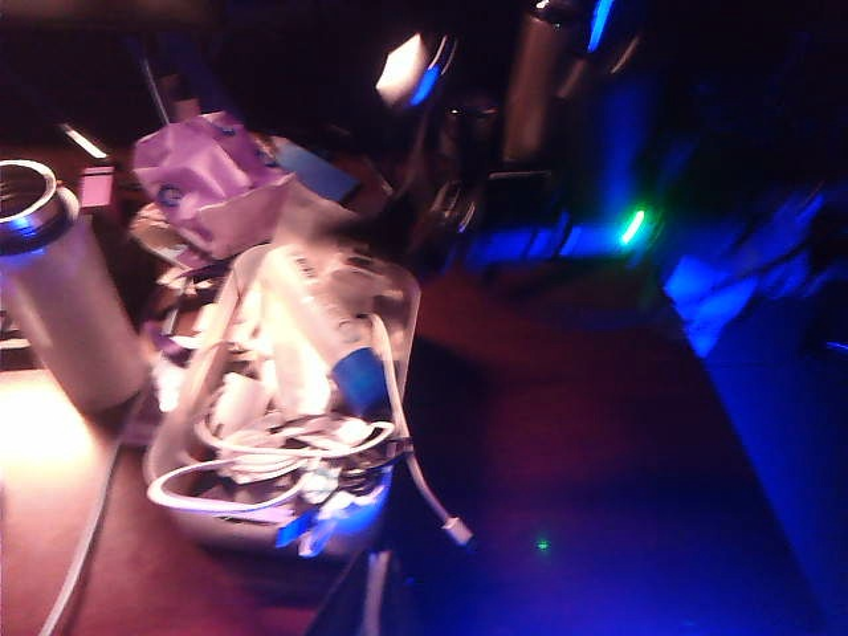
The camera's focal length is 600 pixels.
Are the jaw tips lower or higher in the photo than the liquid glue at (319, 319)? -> Lower.
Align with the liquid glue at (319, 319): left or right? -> Left.
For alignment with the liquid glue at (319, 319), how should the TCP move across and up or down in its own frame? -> 3.2 inches left / 5.6 inches down.
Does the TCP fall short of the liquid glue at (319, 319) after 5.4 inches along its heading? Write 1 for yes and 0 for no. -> 1
